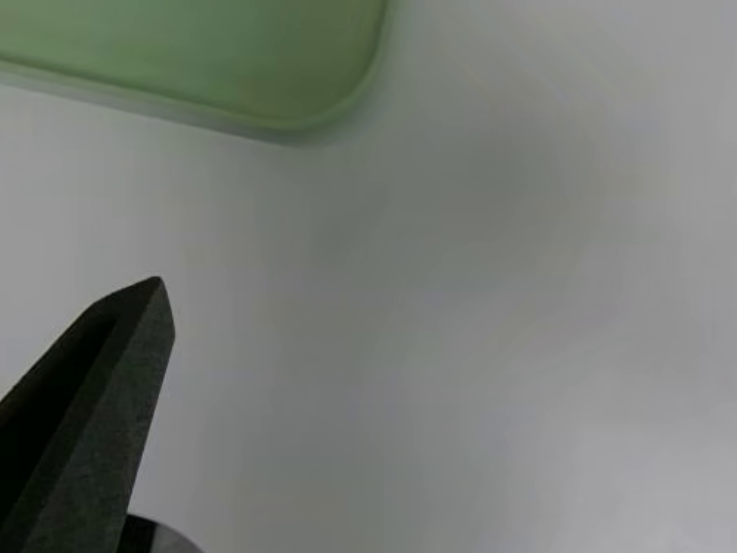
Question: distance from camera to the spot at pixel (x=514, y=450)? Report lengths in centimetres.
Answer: 32.3 centimetres.

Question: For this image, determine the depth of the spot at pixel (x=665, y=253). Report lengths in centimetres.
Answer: 31.8 centimetres.

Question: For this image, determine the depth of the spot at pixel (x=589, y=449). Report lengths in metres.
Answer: 0.319 metres.

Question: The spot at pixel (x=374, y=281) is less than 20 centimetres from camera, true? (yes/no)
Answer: No.

